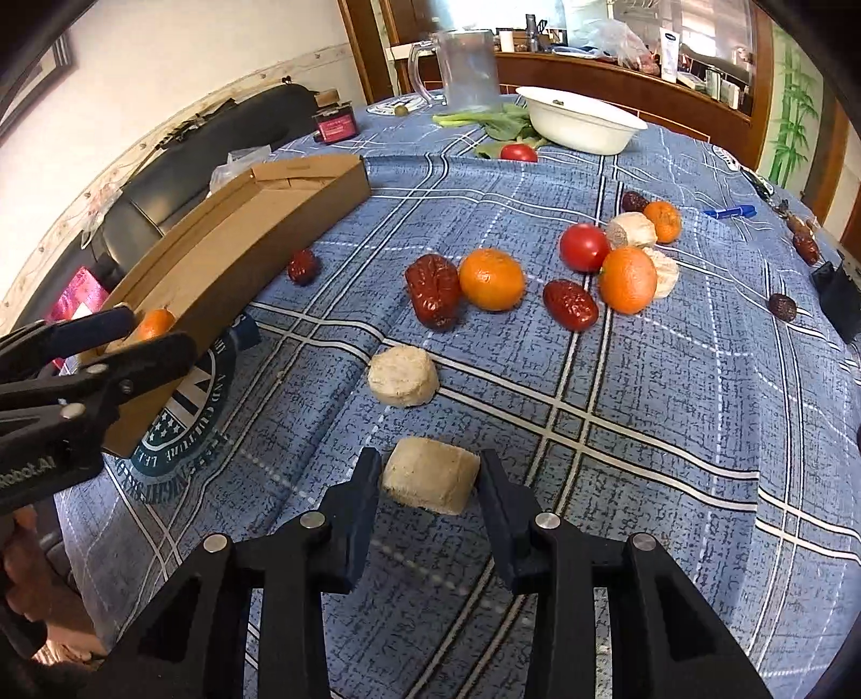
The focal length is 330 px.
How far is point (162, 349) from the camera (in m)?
0.095
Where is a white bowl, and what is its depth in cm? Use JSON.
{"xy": [581, 126], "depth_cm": 23.3}
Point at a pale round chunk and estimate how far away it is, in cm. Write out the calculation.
Position in the image: (403, 376)
Endpoints: (370, 388), (435, 366)
Size in pixels = √((435 − 370)² + (388 − 366)²) = 69 px
Real size ≈ 2.9 cm
Depth = focal length × real size / size in pixels = 330 × 2.9 / 69 = 13.9 cm
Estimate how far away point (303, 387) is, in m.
0.158
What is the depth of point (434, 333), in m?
0.168
